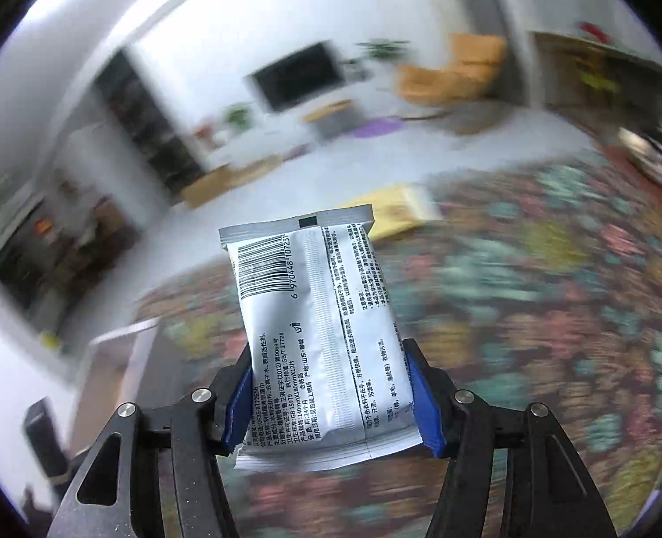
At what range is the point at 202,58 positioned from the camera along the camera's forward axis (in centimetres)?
194.4

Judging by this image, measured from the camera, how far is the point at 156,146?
250.3 cm

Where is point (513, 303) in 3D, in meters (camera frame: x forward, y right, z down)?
(0.257, 0.208, 0.039)

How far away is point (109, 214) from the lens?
8.863ft

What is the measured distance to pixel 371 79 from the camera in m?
2.081

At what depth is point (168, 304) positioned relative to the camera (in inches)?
22.52

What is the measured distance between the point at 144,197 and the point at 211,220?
1591 mm

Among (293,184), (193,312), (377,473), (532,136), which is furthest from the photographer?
(293,184)

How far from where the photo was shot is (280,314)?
10.5 cm

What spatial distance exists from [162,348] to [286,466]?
0.424m

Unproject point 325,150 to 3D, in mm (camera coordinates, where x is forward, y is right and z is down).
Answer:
(2295, -52, -1073)

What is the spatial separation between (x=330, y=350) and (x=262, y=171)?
268.9cm

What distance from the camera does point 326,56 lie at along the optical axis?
1.985 meters

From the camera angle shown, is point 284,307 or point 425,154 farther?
point 425,154

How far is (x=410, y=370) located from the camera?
95 millimetres

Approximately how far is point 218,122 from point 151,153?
3.253ft

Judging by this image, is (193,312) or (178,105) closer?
(193,312)

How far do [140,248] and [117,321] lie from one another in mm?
1355

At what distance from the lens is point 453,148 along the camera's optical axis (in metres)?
1.535

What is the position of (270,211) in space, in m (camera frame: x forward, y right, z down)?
(1.941, -0.451, -0.425)

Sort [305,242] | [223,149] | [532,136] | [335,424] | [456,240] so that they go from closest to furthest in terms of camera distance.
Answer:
[335,424]
[305,242]
[456,240]
[532,136]
[223,149]

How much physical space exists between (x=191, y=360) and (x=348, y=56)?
106.37 inches

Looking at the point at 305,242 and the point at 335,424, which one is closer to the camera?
the point at 335,424
